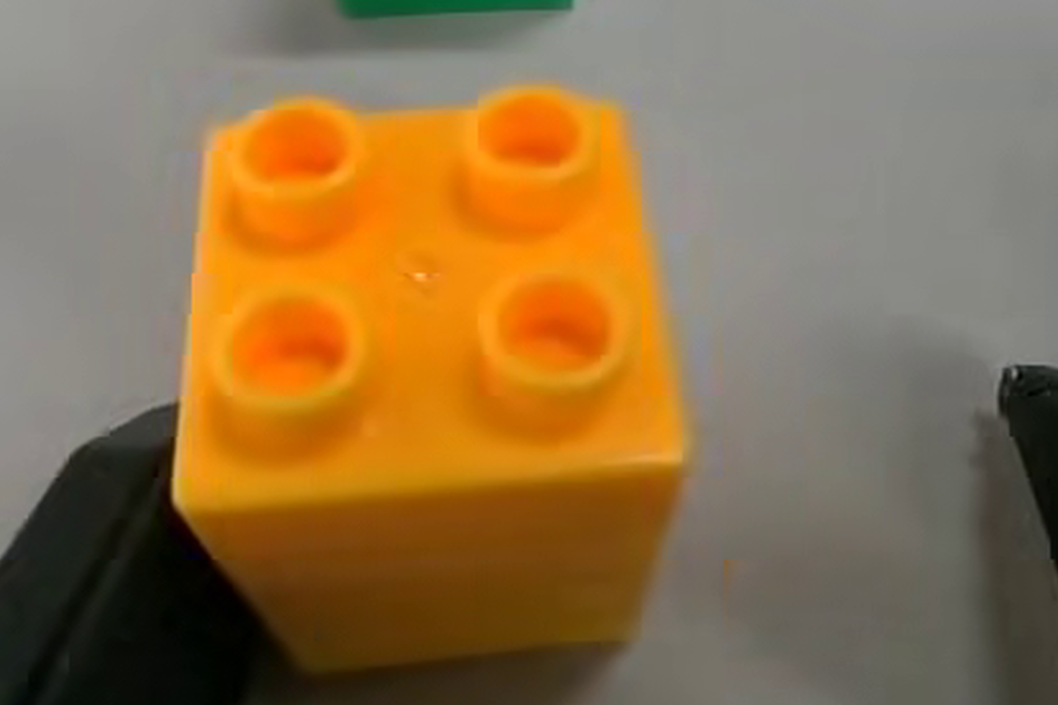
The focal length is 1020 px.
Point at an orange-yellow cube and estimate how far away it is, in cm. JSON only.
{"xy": [433, 455], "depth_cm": 6.2}
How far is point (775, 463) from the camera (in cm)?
9.7
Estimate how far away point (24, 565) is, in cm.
6.5
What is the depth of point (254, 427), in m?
0.061
